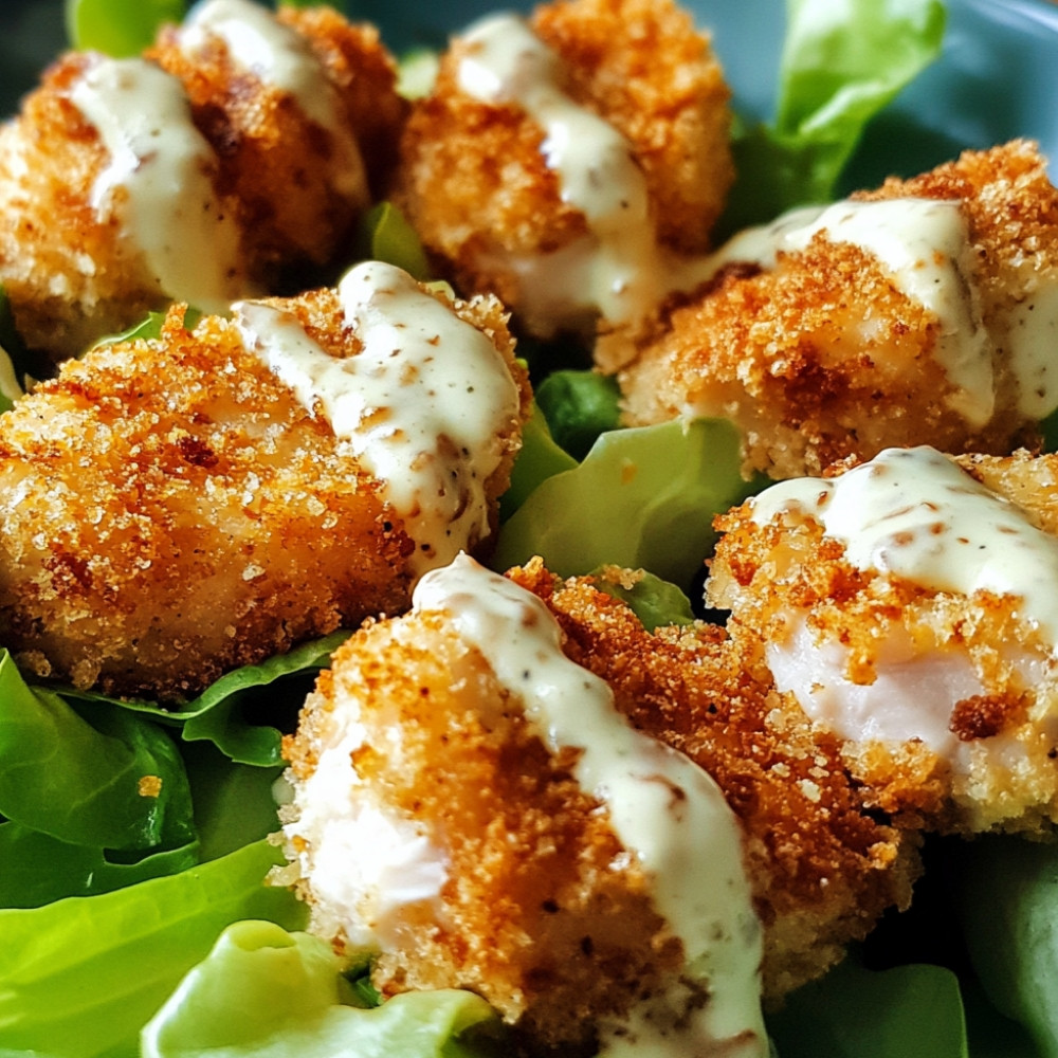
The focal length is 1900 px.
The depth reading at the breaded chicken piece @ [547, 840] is 5.4 in.
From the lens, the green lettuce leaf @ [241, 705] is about 6.5 in away.
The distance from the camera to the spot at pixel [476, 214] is 8.0 in.
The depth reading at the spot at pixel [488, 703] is 5.5 in.
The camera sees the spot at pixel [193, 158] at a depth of 7.5 in.
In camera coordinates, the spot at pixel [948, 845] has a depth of 6.3 in.
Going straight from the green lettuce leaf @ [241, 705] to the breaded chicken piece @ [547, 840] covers 1.5 in.
